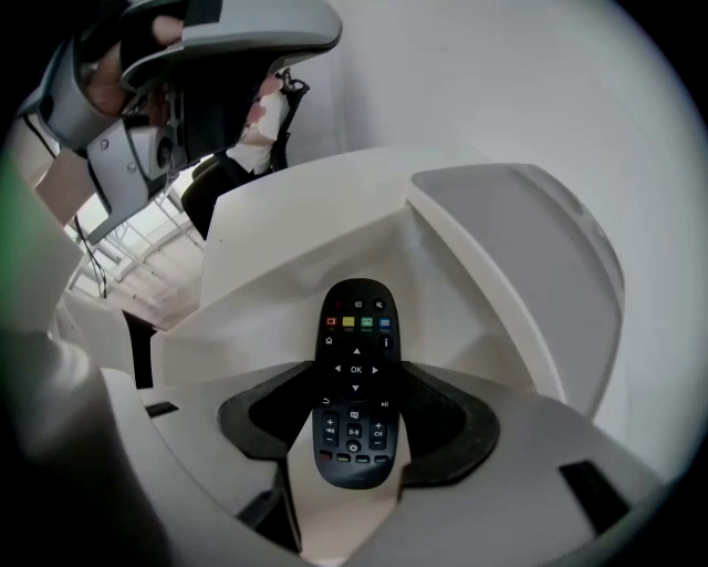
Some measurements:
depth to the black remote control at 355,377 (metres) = 0.095
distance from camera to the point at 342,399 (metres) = 0.090
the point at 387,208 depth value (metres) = 0.169
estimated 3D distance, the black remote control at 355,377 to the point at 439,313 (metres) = 0.081
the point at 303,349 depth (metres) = 0.114
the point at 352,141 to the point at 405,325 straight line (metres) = 1.073
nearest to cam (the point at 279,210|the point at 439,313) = point at 439,313
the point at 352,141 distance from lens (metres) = 0.785
